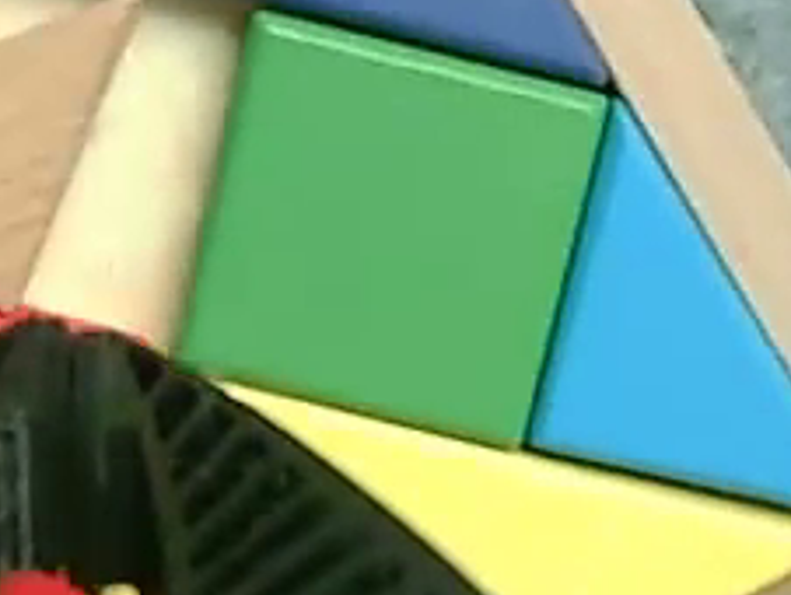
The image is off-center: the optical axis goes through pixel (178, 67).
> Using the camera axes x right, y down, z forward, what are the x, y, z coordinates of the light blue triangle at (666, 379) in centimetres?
(4.6, 3.0, 15.1)
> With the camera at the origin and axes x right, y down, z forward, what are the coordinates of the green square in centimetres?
(2.0, 1.5, 15.1)
